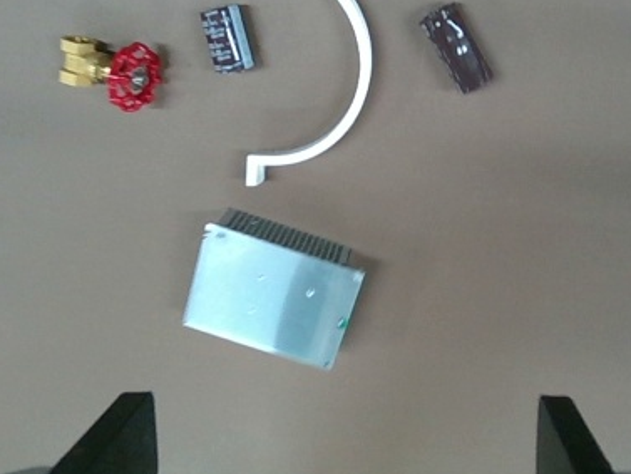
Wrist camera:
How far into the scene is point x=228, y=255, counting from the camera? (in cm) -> 52.8 centimetres.
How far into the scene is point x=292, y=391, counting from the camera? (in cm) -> 61.7 centimetres.
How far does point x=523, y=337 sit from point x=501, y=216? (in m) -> 0.116 metres.
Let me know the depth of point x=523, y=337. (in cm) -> 55.8 centimetres.
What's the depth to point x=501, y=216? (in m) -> 0.516 metres.
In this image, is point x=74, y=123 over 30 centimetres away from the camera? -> Yes.
